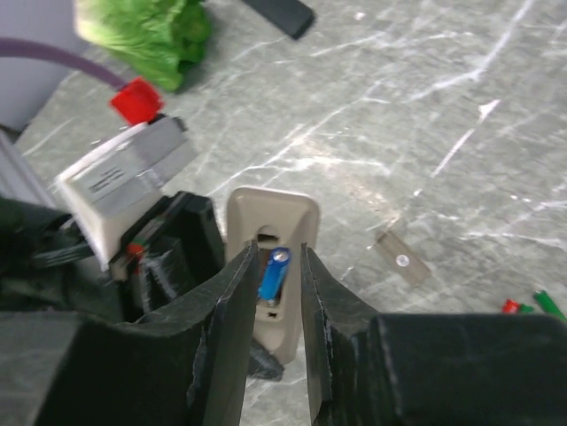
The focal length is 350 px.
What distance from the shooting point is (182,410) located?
0.064 m

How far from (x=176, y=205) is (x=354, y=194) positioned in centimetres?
20.7

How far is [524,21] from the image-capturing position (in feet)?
1.124

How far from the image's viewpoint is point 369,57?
1.262ft

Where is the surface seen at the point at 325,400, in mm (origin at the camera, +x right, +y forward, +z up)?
(7, 64, -35)

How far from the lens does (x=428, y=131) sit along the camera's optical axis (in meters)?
0.353

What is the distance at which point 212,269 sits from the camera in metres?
0.225

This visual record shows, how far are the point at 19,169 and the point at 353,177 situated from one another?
499 millimetres

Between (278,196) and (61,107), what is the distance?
1.649 feet

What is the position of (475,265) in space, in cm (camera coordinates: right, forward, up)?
(17.1, 32.0, -5.1)

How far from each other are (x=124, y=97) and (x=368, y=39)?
0.309 meters

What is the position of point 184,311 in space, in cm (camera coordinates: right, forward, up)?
(-2.4, 7.9, -2.3)

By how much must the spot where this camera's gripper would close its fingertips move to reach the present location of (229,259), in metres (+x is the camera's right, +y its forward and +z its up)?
(-0.029, 0.046, -0.009)

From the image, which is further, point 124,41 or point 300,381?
point 124,41

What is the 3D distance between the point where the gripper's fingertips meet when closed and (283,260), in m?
0.032

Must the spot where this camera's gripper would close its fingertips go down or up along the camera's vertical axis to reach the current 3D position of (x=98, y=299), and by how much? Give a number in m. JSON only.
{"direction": "down", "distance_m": 0.033}

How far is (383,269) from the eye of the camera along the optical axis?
1.127 ft

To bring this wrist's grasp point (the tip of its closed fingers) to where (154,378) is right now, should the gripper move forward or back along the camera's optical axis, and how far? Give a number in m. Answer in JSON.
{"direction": "back", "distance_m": 0.097}

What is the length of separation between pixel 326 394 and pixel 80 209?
0.142m

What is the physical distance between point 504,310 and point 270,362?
21.8 centimetres

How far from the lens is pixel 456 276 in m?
0.323

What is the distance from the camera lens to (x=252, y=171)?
0.404 m

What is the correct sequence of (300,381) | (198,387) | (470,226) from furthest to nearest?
1. (300,381)
2. (470,226)
3. (198,387)

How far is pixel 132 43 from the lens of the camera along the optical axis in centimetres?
39.9

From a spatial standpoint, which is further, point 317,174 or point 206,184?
point 206,184

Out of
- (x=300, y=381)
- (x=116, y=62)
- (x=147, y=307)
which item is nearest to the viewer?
(x=147, y=307)

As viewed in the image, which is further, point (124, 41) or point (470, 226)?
point (124, 41)
